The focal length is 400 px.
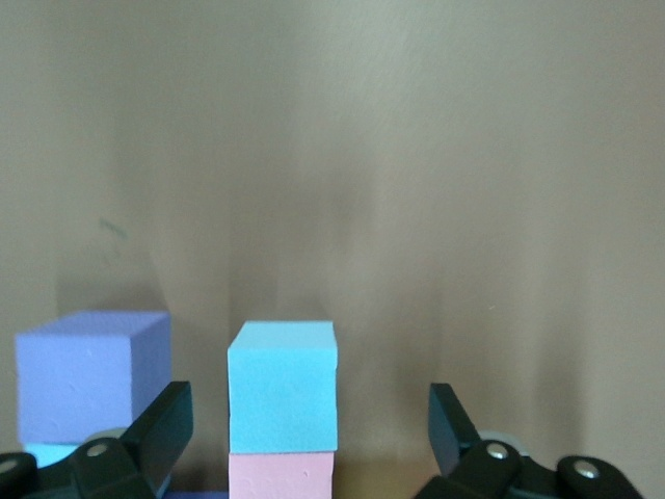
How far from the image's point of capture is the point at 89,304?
0.27 metres

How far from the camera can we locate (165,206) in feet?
0.87

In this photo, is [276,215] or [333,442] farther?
[276,215]

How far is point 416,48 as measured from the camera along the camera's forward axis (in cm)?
26.7

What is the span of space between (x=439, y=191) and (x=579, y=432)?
207 millimetres

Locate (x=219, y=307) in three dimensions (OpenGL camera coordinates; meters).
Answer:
(-0.079, -0.036, -0.273)

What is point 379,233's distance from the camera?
0.28m

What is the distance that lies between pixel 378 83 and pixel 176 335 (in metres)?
0.22

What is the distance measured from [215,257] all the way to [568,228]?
0.808 feet

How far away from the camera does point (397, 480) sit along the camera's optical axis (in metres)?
0.29

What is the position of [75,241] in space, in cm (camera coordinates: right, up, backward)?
(-17.3, 0.8, -26.5)

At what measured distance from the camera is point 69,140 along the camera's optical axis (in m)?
0.26

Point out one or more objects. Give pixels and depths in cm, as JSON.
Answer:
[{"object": "purple block", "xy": [92, 373], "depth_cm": 21.1}]

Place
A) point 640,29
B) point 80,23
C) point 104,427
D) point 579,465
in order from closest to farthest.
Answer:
point 579,465 < point 104,427 < point 80,23 < point 640,29

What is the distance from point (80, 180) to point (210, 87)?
0.10 meters

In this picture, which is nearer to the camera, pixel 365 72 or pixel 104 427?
pixel 104 427

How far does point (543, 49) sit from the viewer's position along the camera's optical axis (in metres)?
0.27

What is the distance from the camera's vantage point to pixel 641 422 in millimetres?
296
